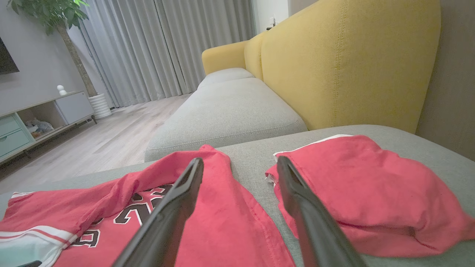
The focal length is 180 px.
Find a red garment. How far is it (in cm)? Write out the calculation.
Pixel: (356, 193)
Edges: (334, 138), (433, 254)
Size in pixels = √((433 - 334)² + (254 - 138)²) = 153 px
Physical size ≈ 16.7 cm
Depth = focal length × physical size / size in pixels = 180 × 16.7 / 153 = 19.6 cm
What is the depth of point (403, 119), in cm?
52.3
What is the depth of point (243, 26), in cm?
309.2
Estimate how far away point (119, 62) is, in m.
3.216
